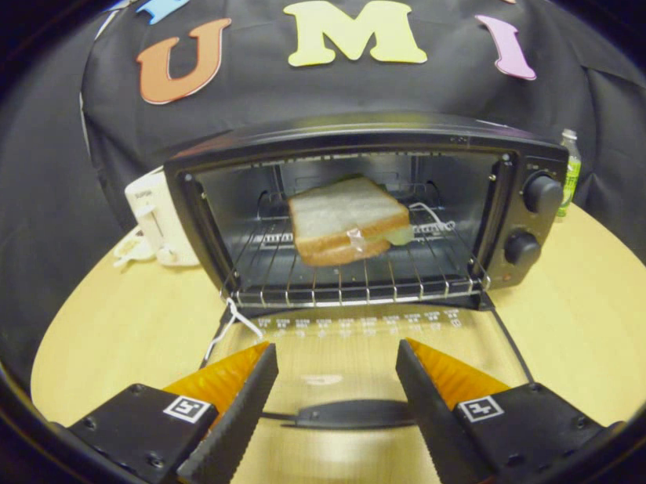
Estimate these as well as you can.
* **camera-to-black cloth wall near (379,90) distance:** 0.492 meters
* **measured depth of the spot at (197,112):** 0.524 meters
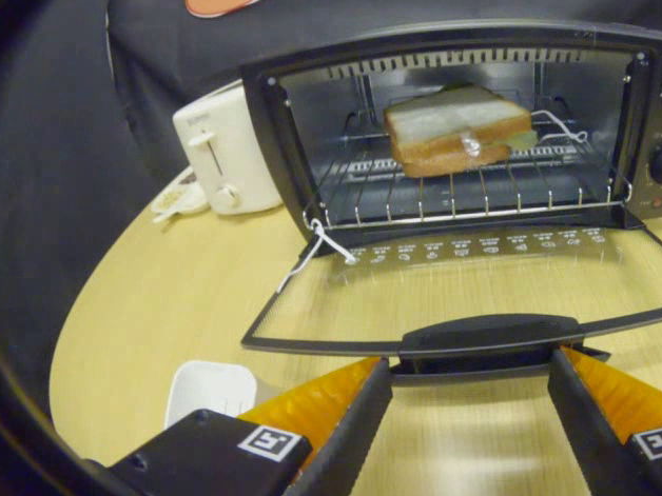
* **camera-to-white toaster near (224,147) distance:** 0.359 meters
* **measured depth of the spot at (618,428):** 0.060 meters
